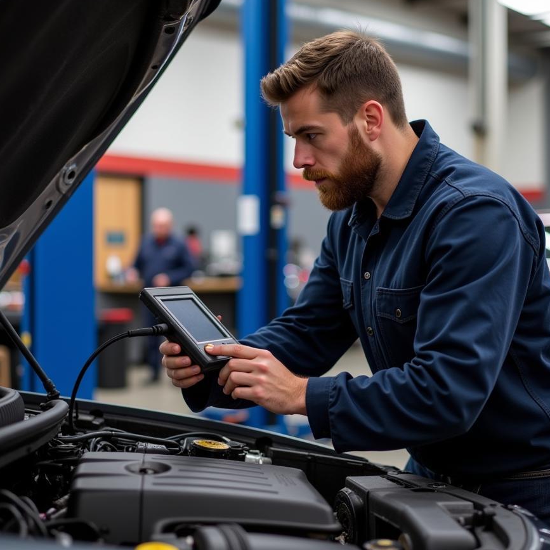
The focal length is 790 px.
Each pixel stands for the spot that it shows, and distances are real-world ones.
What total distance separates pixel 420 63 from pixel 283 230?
8927 millimetres

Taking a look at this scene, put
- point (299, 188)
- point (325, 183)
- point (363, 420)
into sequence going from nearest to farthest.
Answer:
1. point (363, 420)
2. point (325, 183)
3. point (299, 188)

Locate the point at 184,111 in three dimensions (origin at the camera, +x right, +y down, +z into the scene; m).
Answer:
(-1.20, -2.15, 10.35)

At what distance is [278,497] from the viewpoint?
1.17m

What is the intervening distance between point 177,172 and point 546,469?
929cm

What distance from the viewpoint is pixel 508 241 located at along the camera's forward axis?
1382 millimetres

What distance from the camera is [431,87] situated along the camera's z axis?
44.7 feet

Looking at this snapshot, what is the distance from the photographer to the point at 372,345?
5.42ft

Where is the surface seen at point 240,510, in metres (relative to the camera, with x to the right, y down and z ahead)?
(-0.05, 0.35, 1.15)

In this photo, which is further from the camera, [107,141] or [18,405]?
[107,141]

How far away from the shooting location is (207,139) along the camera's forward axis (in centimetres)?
1074

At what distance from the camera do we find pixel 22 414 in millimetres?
1380

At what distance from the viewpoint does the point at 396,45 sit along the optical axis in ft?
36.8

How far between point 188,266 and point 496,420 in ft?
20.6

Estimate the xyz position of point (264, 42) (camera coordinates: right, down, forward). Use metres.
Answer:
(-0.06, -1.36, 4.61)

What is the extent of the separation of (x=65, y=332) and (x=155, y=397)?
284 centimetres

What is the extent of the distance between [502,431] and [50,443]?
0.86 m

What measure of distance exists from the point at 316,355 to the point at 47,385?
2.04 feet

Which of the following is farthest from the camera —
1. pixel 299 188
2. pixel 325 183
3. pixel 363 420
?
pixel 299 188

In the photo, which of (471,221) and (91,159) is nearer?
(471,221)

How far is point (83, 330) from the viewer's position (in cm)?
387

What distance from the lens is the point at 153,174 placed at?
10121mm
